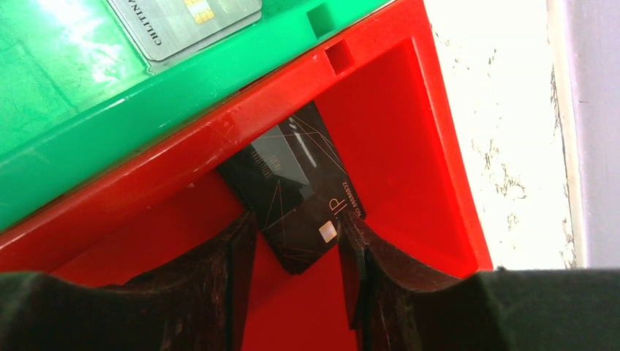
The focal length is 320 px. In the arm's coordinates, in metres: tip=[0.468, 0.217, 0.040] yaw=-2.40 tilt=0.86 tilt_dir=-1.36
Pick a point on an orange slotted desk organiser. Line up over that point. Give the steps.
Orange slotted desk organiser: at (104, 230)
Where the gripper would land: (284, 209)
Error right in the image ≈ -0.073 m
Error up in the image ≈ 0.022 m, ignoring height (the point only appears below the landing spot because of the viewpoint)
Image right, in the arm's axes = (cos(yaw), sin(yaw)) = (cos(-2.40), sin(-2.40)) = (-0.737, -0.675)
Image up, in the arm's axes = (-sin(yaw), cos(yaw)) = (0.675, -0.737)
Move = error right * image right + error up * image up = -0.073 * (-0.737, -0.675) + 0.022 * (0.675, -0.737) = (0.069, 0.033) m
Target = tip + move = (0.468, 0.217) + (0.069, 0.033) = (0.537, 0.250) m
Length of the move = sqrt(0.069^2 + 0.033^2) = 0.076 m
Lined up already (within 0.02 m)? 0.076 >= 0.02, so no
